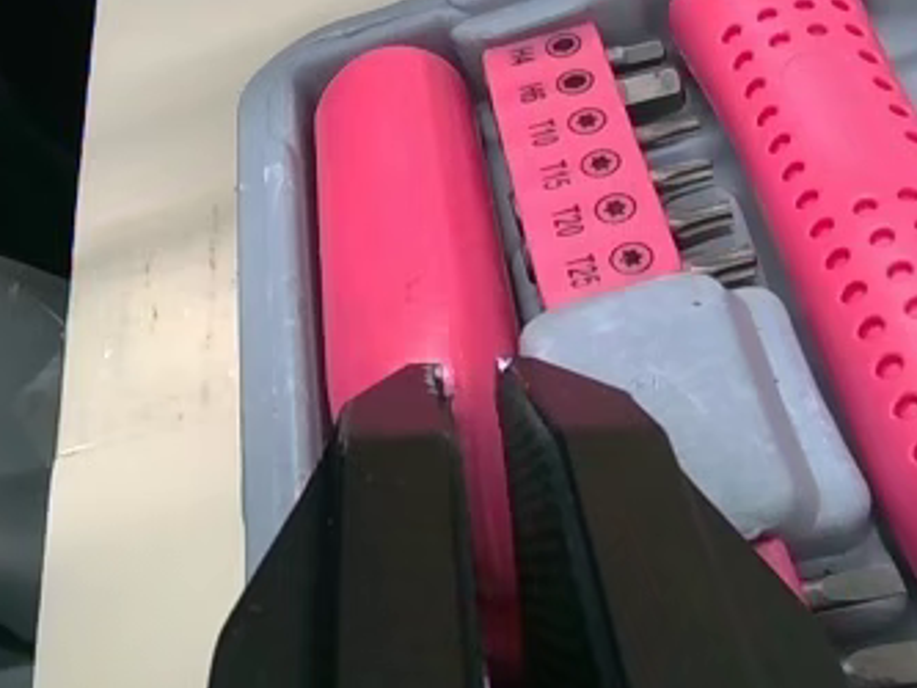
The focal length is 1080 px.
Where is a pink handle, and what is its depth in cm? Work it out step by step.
Location: (406, 279)
Edge pixels: (323, 333), (516, 324)
Apparent size = sqrt((516 - 323)**2 + (333 - 324)**2) = 193 px
Physical size ~ 2.2 cm
Depth = focal length * physical size / apparent size = 1080 * 2.2 / 193 = 12.3 cm
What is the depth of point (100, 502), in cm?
14.7
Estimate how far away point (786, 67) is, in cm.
12.9
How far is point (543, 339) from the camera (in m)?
0.12
